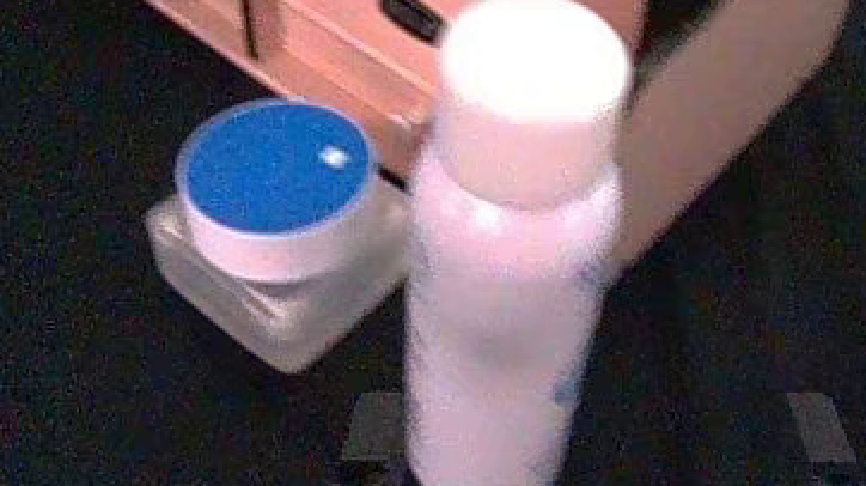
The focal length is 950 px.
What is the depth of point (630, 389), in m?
0.287
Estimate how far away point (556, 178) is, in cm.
17.1
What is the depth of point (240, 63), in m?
0.371
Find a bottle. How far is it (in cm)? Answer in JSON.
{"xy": [515, 183], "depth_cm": 17.1}
